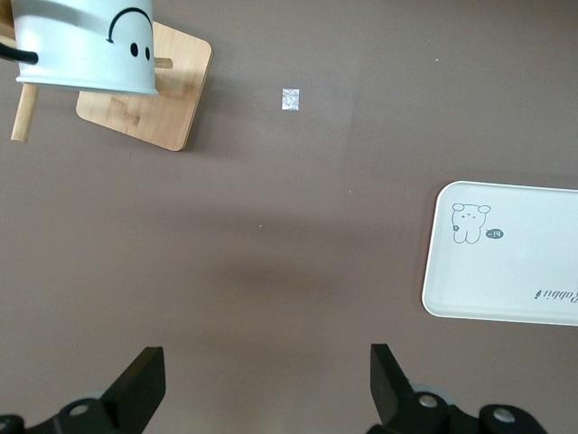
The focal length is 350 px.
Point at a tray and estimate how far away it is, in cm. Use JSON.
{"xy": [502, 259], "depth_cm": 55.3}
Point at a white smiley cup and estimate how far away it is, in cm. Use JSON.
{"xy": [91, 45], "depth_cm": 23.0}
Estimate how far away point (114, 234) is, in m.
0.546
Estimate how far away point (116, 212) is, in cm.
54.0
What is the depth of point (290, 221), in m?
0.543
